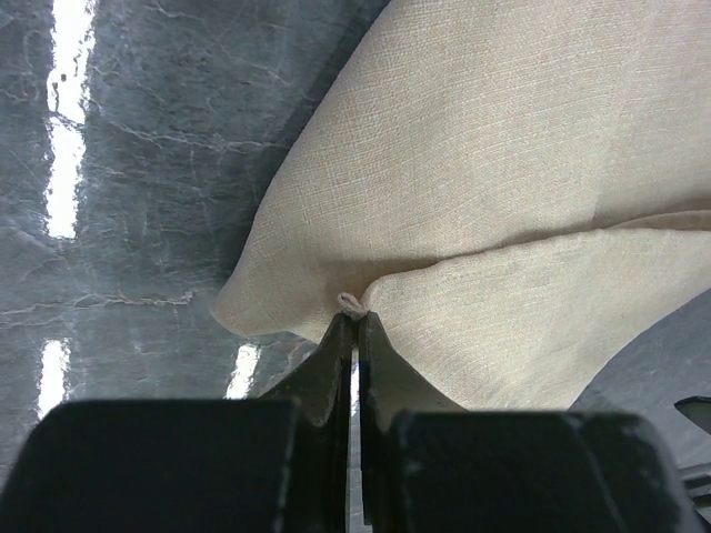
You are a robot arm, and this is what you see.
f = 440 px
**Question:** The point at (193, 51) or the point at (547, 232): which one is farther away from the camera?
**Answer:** The point at (547, 232).

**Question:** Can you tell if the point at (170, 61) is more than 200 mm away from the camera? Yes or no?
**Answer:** No.

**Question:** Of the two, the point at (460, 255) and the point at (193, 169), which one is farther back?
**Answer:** The point at (460, 255).

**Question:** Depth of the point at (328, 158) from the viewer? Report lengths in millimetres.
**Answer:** 130 mm.

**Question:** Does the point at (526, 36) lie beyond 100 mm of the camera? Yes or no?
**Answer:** Yes.

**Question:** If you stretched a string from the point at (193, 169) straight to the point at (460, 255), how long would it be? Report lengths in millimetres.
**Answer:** 103 mm.

